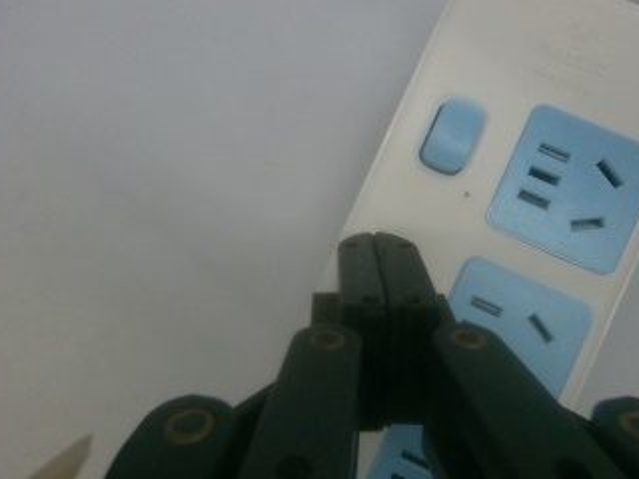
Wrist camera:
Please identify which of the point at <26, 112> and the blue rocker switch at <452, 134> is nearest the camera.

blue rocker switch at <452, 134>

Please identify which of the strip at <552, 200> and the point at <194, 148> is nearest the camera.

strip at <552, 200>

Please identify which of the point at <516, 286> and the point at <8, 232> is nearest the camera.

point at <516, 286>

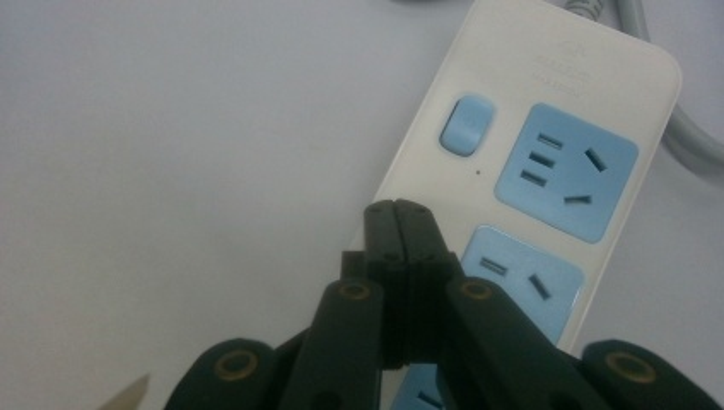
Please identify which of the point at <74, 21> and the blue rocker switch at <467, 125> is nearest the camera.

blue rocker switch at <467, 125>

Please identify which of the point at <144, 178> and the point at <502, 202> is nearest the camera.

point at <502, 202>

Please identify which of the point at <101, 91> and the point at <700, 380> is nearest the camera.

point at <700, 380>

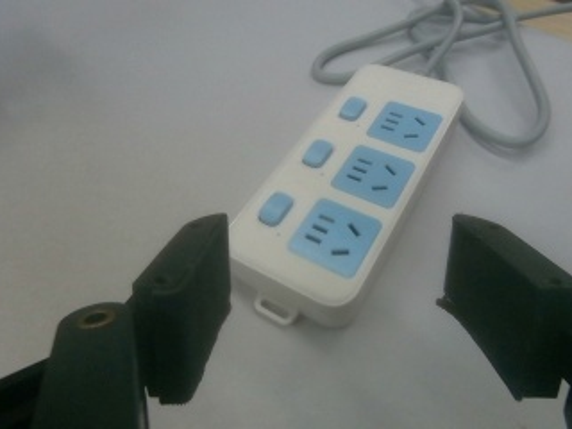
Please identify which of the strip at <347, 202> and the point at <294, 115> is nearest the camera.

strip at <347, 202>

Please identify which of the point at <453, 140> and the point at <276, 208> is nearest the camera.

point at <276, 208>

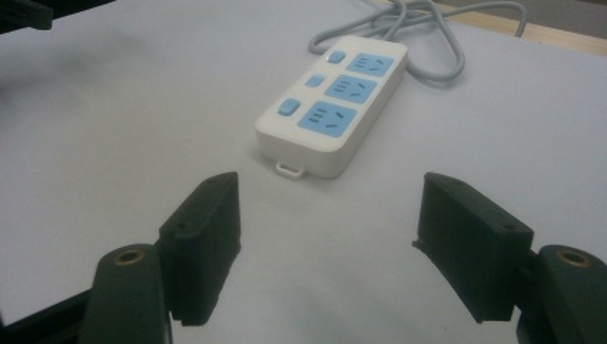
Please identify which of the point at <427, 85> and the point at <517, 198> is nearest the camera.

point at <517, 198>

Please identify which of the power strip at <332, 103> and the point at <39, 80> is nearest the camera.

power strip at <332, 103>

